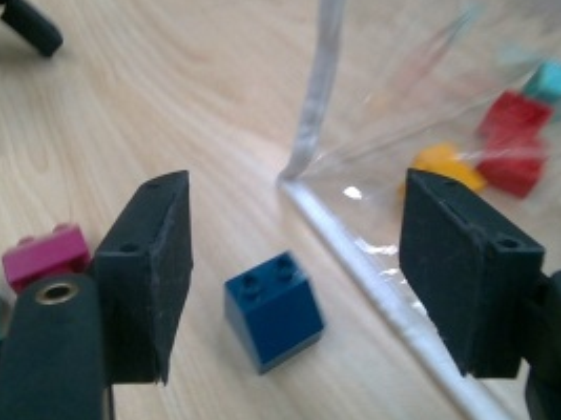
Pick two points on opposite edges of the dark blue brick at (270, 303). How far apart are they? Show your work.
Real size ~ 3.8 cm
Endpoints: (251, 269), (297, 350)
Apparent size = sqrt((297 - 251)**2 + (350 - 269)**2) = 93 px
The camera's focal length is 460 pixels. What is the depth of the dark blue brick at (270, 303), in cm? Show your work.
Distance from the camera = focal length * real size / apparent size = 460 * 3.8 / 93 = 18.8 cm
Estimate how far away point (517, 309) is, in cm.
7.0
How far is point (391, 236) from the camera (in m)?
0.238
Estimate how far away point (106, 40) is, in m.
0.345
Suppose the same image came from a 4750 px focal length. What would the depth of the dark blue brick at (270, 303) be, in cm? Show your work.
Distance from the camera = focal length * real size / apparent size = 4750 * 3.8 / 93 = 194.1 cm
